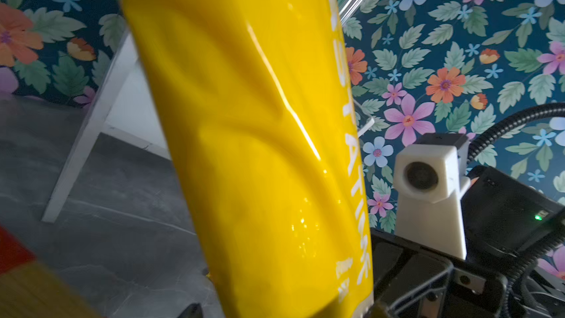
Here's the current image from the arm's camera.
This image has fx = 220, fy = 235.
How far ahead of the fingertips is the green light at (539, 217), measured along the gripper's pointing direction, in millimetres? 74mm.
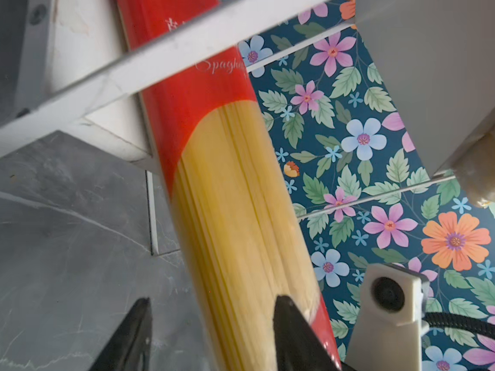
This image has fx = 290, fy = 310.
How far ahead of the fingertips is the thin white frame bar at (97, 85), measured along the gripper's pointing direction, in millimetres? 17mm.
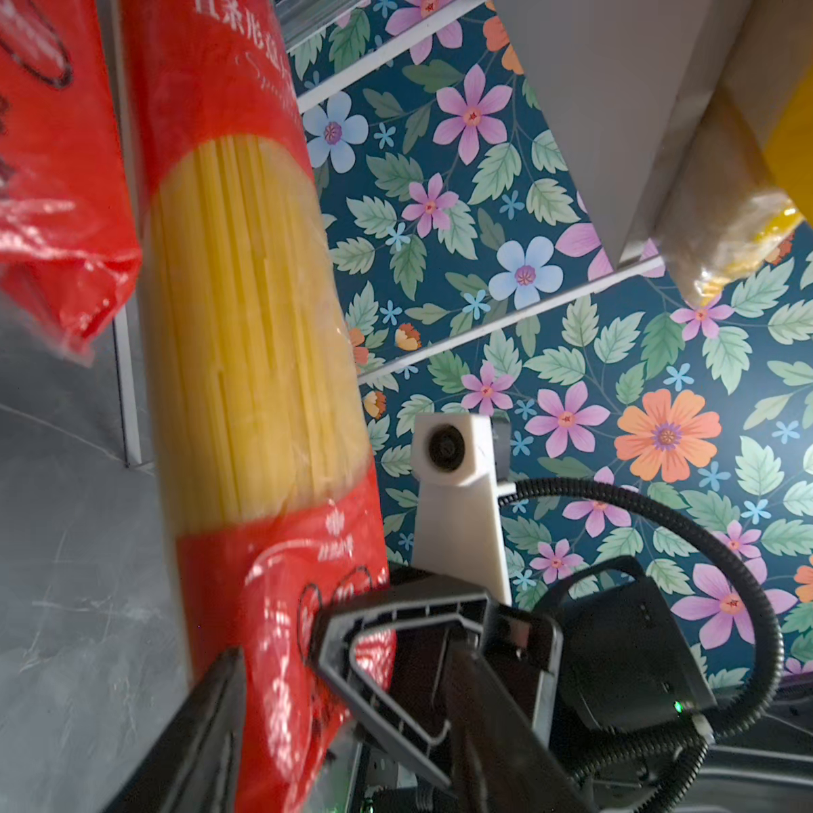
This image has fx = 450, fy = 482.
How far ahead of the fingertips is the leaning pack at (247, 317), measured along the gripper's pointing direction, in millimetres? 62mm.
